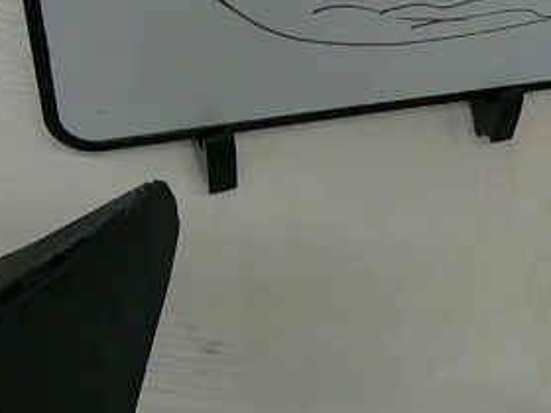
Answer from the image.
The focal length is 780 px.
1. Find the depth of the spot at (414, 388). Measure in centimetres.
Approximately 40.8 cm.
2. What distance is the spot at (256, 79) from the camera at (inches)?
Approximately 13.2 in.
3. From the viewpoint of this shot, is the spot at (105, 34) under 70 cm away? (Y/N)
Y.
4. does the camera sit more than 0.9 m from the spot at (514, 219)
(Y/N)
N.
